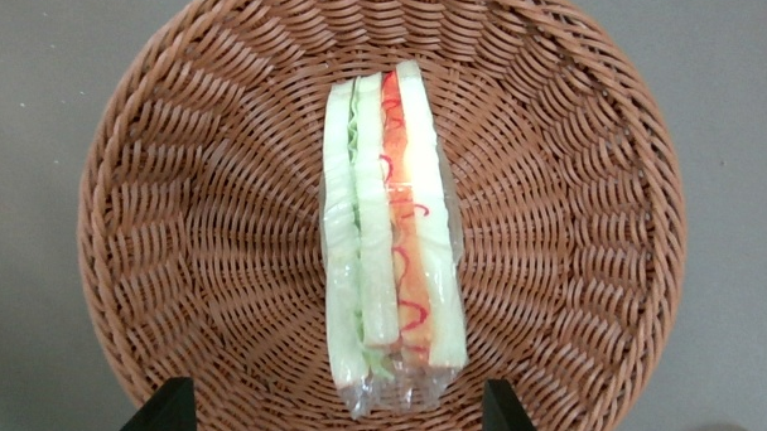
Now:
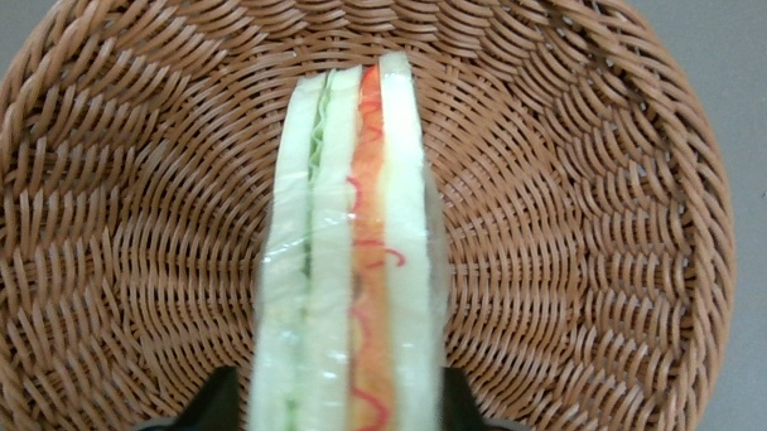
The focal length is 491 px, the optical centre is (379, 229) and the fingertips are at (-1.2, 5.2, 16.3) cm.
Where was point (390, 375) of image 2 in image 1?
[426, 287]
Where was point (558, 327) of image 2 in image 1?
[551, 280]
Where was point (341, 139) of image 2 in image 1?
[371, 128]
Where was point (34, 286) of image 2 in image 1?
[132, 257]
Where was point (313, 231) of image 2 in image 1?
[359, 195]
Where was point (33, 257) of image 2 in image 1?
[130, 234]
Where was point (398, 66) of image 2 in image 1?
[411, 71]
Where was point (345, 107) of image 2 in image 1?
[372, 105]
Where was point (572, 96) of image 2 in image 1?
[550, 88]
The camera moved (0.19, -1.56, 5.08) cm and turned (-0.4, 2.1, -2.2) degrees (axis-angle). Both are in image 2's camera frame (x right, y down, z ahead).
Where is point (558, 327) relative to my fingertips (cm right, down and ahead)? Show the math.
In image 1: (551, 280)
Lens distortion: small
With the camera's turn undone = (551, 280) rotated by (0.4, -2.1, 2.2) degrees = (529, 282)
Parallax in y = 282 - 327 = -45 px
Pixels from centre = 282 - 229 = 53 px
Depth = (focal length * move down - pixels from centre * move ahead) / parallax = (491 * (-1.56) - 53 * 5.08) / (-45) = (-765.96 - 269.24) / (-45) = -1035.2 / (-45) = 23.0 cm
Right of the camera = (x - centre x) * depth / focal length = (558 - 379) * 23.0 / 491 = 8.4 cm
Down from the camera = (y - centre y) * depth / focal length = (327 - 229) * 23.0 / 491 = 4.6 cm
Offset = (right, down, depth) - fingertips = (8.4, 4.6, 23.0) - (-1.2, 5.2, 16.3) = (9.6, -0.6, 6.7) cm
Is that point where the fingertips would close? no
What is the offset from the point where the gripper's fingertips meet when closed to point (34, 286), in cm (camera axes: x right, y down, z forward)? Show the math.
In image 1: (132, 257)
Lens distortion: small
With the camera's turn undone = (132, 257) rotated by (0.4, -2.1, 2.2) degrees = (108, 244)
Parallax in x = 108 - 34 = 74 px
Pixels from centre = 108 - 379 = -271 px
Depth = (focal length * move right - pixels from centre * move ahead) / parallax = (491 * 0.19 - (-271) * 5.08) / 74 = (93.29 - (-1376.68)) / 74 = 1469.97 / 74 = 19.9 cm
Right of the camera = (x - centre x) * depth / focal length = (34 - 379) * 19.9 / 491 = -14.0 cm
Down from the camera = (y - centre y) * depth / focal length = (286 - 229) * 19.9 / 491 = 2.3 cm
Offset = (right, down, depth) - fingertips = (-14.0, 2.3, 19.9) - (-1.2, 5.2, 16.3) = (-12.8, -2.9, 3.6) cm
Is that point where the fingertips would close? no
